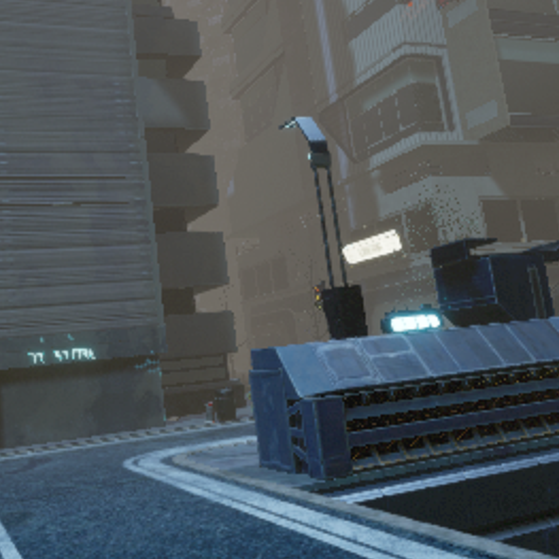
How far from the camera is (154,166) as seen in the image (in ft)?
80.3

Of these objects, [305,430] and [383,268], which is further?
[383,268]

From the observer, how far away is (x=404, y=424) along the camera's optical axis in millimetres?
11210

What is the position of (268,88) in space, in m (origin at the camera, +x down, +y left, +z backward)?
(-15.06, 1.14, -53.06)

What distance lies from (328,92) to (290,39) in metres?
6.53

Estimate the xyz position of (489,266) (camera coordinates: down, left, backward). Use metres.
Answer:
(-0.34, -4.41, -15.80)

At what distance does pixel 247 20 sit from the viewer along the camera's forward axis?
5526 cm

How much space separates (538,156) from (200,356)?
28843 mm

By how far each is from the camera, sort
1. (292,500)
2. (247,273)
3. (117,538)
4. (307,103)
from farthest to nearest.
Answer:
(247,273) > (307,103) > (292,500) > (117,538)

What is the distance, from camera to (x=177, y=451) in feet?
48.8

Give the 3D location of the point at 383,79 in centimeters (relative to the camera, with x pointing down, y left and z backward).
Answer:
(-1199, -586, -4151)

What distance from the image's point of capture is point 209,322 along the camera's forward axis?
80.9ft

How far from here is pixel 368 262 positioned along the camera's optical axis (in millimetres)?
43524

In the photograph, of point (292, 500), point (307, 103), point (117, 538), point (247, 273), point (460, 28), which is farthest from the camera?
point (247, 273)

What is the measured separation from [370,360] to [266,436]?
7.11 feet

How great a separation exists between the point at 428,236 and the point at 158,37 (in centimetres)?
1972

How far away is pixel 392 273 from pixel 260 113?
20.0 metres

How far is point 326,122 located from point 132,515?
40.4 meters

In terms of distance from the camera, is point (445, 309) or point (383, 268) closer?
point (445, 309)

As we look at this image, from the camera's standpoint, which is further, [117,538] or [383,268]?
[383,268]

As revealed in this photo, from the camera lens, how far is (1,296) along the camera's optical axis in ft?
60.1

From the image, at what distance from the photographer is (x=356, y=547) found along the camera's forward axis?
22.7 feet

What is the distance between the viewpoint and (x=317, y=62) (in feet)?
151
